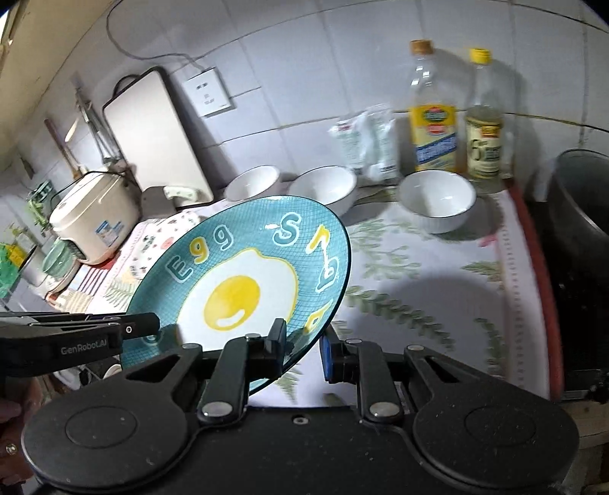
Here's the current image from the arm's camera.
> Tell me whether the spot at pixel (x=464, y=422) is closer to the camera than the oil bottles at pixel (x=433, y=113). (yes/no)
Yes.
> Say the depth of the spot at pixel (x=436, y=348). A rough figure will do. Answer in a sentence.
The range from the camera to the spot at pixel (x=436, y=348) is 289mm.
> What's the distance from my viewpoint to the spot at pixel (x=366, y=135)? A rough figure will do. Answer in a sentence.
The distance between the camera and the spot at pixel (x=366, y=135) comes out to 446mm.
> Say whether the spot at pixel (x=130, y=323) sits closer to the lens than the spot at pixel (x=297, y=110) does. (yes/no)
Yes.
